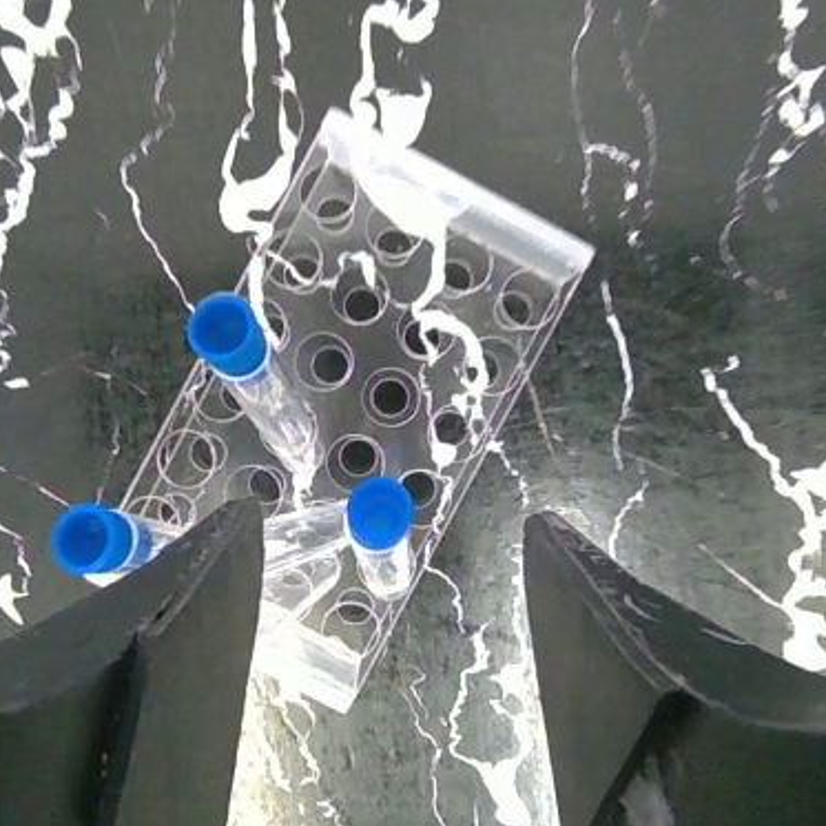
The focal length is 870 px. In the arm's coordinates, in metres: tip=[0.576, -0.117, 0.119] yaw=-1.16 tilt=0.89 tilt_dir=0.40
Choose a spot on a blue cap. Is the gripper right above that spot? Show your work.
Blue cap: pixel (224, 331)
Where the gripper would land: (396, 517)
Offset right in the image ≈ -0.034 m
Offset up in the image ≈ 0.035 m
Image right, in the arm's axes = (cos(yaw), sin(yaw)) = (cos(-1.16), sin(-1.16)) = (0.399, -0.917)
Image up, in the arm's axes = (-sin(yaw), cos(yaw)) = (0.917, 0.399)
Move = offset right · image right + offset up · image up = -0.034 · (0.399, -0.917) + 0.035 · (0.917, 0.399) = (0.019, 0.045) m
Goal = tip + move = (0.576, -0.117) + (0.019, 0.045) = (0.595, -0.072) m
Distance to move = √(0.019² + 0.045²) = 0.049 m
Lined up (within 0.02 m)? 0.049 ≥ 0.02, so no
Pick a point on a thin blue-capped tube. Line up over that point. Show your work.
Thin blue-capped tube: pixel (377, 506)
Where the gripper would land: (396, 517)
Offset right in the image ≈ -0.005 m
Offset up in the image ≈ 0.002 m
Image right, in the arm's axes = (cos(yaw), sin(yaw)) = (cos(-1.16), sin(-1.16)) = (0.399, -0.917)
Image up, in the arm's axes = (-sin(yaw), cos(yaw)) = (0.917, 0.399)
Move = offset right · image right + offset up · image up = -0.005 · (0.399, -0.917) + 0.002 · (0.917, 0.399) = (0.000, 0.005) m
Goal = tip + move = (0.576, -0.117) + (0.000, 0.005) = (0.576, -0.112) m
Distance to move = √(0.000² + 0.005²) = 0.005 m
Lined up before the move (within 0.02 m)? 0.005 < 0.02, so yes
